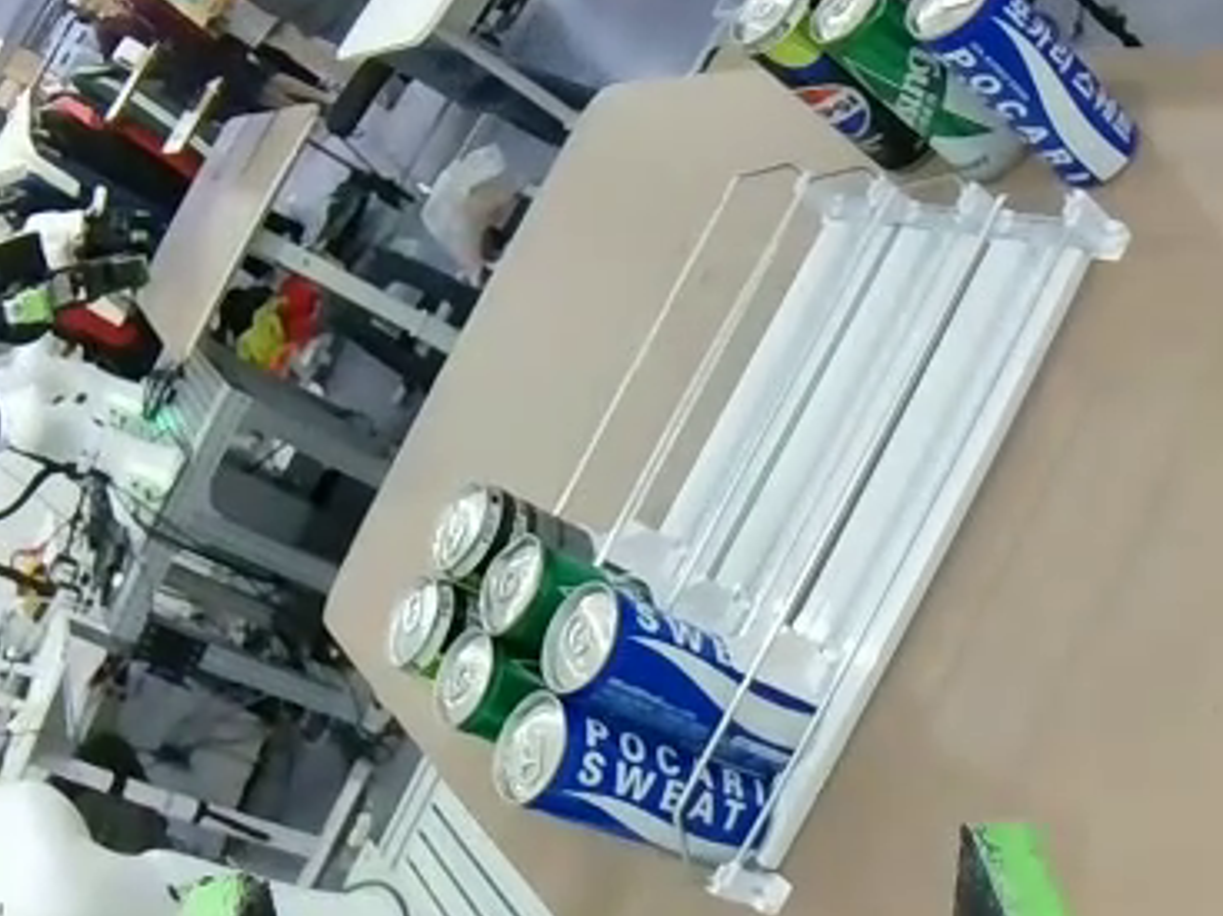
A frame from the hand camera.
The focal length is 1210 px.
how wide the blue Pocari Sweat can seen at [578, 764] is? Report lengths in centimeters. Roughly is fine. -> 5 cm
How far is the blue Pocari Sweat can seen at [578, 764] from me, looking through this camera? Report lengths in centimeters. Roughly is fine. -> 51 cm
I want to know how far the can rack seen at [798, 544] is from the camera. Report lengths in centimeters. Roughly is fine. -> 65 cm
